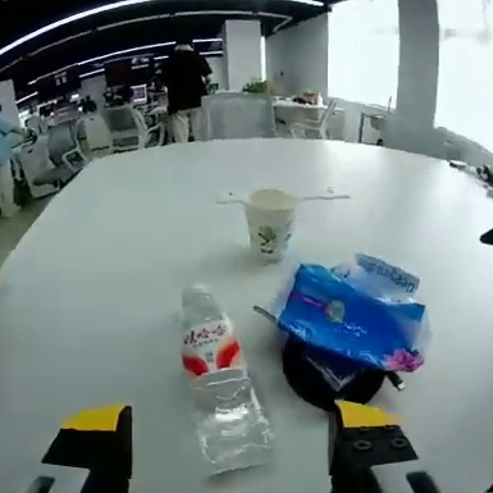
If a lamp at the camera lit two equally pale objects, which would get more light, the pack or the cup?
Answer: The pack
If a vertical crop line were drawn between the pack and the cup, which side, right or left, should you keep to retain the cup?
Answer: Left
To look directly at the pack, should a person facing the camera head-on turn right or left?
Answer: Left
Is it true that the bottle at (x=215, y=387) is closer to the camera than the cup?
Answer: Yes
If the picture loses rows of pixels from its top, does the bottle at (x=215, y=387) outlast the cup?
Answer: Yes
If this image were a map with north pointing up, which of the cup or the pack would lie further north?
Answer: The cup
